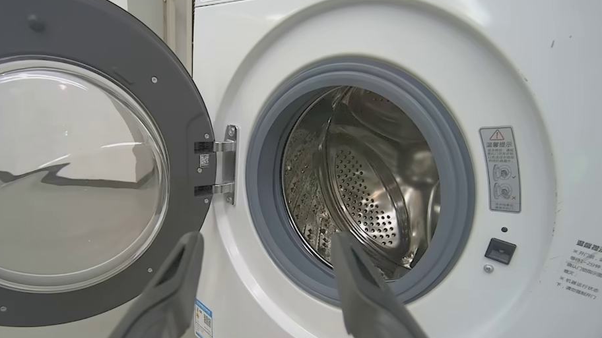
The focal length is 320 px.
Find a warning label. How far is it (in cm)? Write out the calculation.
Location: (496, 136)
Edges: (496, 127), (507, 211)
Span in the image = sqrt((507 - 496)**2 + (211 - 127)**2) = 85 px
True span ~ 8.2 cm
Distance = focal length * true span / span in the image = 320 * 8.2 / 85 = 30.9 cm
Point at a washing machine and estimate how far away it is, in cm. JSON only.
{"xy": [420, 106], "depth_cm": 33.8}
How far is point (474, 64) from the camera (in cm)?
29.6
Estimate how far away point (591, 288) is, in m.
0.258
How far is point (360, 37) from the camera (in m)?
0.365
